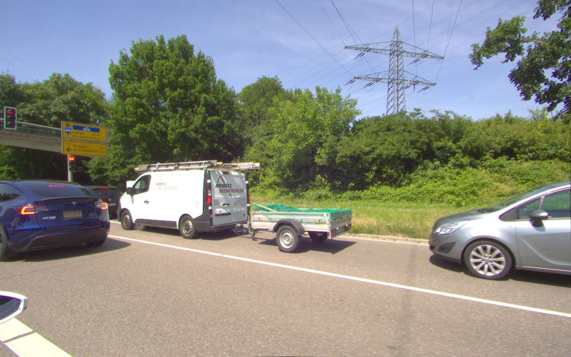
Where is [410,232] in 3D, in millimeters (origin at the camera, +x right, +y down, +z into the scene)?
(3581, 1343, 8402)

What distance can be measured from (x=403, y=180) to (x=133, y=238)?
598 inches

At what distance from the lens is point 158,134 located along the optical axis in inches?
1114

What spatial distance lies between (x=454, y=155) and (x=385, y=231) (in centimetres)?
1251

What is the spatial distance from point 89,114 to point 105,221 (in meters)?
36.5

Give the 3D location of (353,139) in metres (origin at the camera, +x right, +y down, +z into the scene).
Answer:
(4.66, -2.94, 20.03)

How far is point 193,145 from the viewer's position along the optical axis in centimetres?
2852

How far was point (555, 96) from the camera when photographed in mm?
8453

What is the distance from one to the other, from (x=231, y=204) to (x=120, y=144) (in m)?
25.0

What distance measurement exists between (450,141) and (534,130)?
16.3 ft

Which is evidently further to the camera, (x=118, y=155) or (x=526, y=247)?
(x=118, y=155)

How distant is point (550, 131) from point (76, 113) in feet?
157

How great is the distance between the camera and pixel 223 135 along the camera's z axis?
24794 mm

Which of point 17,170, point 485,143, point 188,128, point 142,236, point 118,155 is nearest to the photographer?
point 142,236

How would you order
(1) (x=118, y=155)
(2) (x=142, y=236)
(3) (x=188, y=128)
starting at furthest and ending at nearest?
(1) (x=118, y=155) > (3) (x=188, y=128) > (2) (x=142, y=236)

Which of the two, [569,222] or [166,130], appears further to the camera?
[166,130]

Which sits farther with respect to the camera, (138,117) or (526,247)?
(138,117)

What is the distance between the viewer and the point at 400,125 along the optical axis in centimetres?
1851

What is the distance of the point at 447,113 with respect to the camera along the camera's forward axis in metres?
18.2

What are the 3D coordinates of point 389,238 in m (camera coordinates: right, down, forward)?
(2.97, 1.51, 8.39)

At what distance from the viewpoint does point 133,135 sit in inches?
947

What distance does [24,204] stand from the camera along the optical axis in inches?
222

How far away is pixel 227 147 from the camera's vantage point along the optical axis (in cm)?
2753
